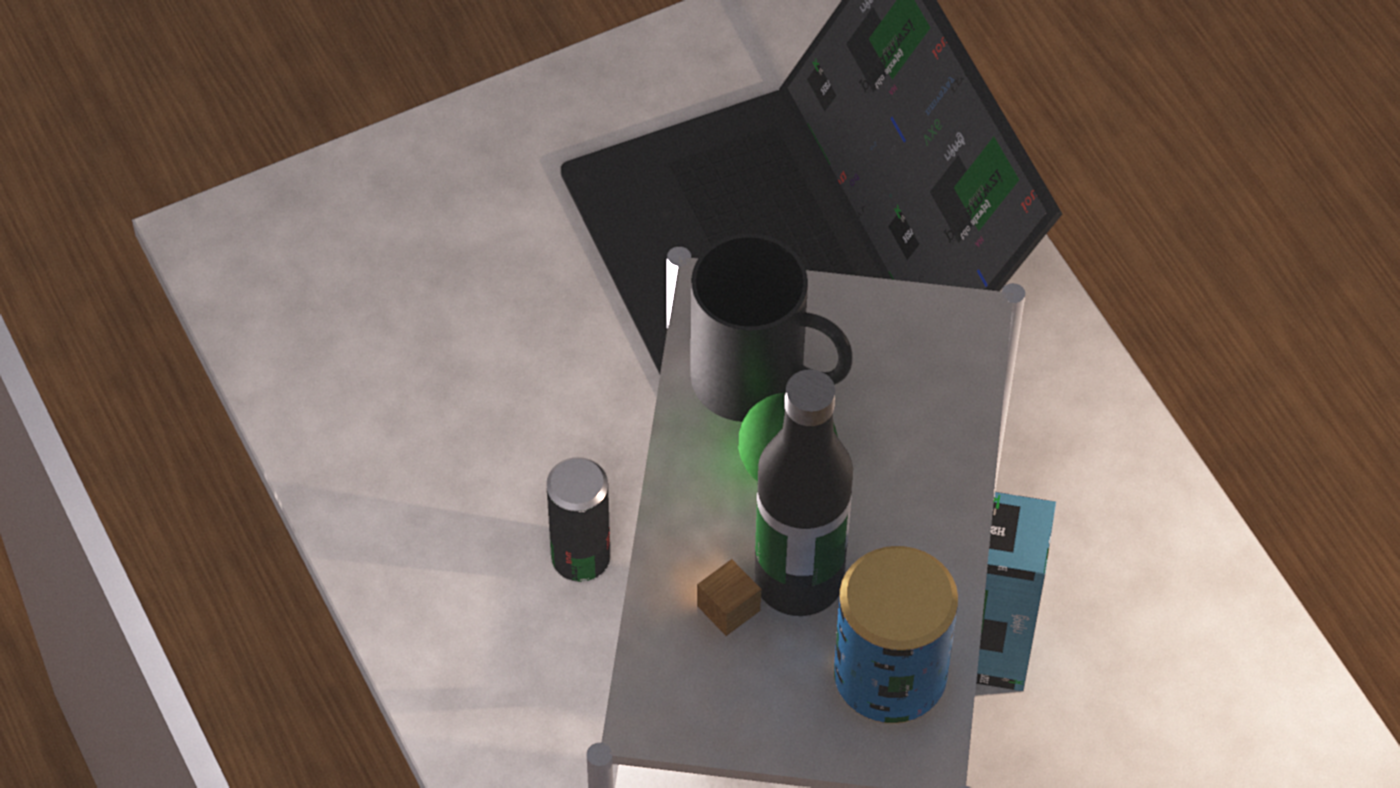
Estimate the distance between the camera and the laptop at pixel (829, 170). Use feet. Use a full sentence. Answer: The laptop at pixel (829, 170) sits 10.6 ft from the camera.
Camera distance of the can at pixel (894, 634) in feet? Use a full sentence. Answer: The depth of the can at pixel (894, 634) is 6.9 ft.
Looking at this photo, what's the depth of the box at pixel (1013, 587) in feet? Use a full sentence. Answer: The distance from the camera to the box at pixel (1013, 587) is 9.2 ft.
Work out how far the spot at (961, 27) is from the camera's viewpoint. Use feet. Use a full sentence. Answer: The spot at (961, 27) appears at a camera distance of 14.4 ft.
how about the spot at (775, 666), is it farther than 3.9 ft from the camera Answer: yes
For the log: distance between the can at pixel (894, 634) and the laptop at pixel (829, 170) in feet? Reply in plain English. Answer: Straight-line distance, the can at pixel (894, 634) to the laptop at pixel (829, 170): 3.9 ft.
